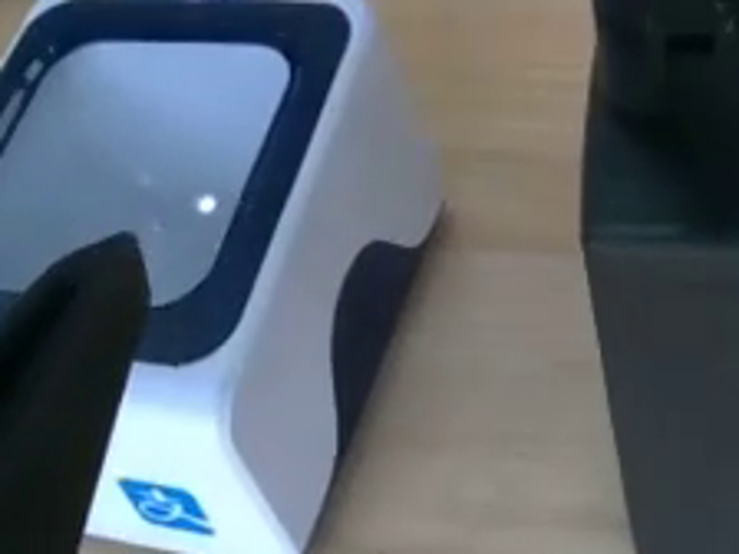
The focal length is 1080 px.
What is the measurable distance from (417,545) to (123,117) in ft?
0.388

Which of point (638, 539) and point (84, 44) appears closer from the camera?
point (638, 539)

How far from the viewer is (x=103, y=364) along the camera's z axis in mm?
113

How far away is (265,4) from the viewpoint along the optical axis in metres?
0.256

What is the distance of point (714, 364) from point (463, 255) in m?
0.136

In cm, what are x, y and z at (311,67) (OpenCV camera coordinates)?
(-1.1, -4.4, 23.4)

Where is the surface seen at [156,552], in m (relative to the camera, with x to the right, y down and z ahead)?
(-0.048, 0.063, 0.255)

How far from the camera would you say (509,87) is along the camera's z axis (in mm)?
324

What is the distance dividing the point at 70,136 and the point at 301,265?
73 mm

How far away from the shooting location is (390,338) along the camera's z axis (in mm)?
257

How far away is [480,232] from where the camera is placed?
0.290 m

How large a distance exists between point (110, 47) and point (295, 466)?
113mm

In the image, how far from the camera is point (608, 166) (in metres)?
0.140

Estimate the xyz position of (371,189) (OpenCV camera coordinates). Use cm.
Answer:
(0.1, -1.9, 24.1)

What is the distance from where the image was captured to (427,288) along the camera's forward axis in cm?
28.2

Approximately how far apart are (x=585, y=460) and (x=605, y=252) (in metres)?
0.111

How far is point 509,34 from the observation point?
340 mm

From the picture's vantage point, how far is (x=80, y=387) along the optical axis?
0.107 meters

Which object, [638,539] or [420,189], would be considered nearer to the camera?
[638,539]
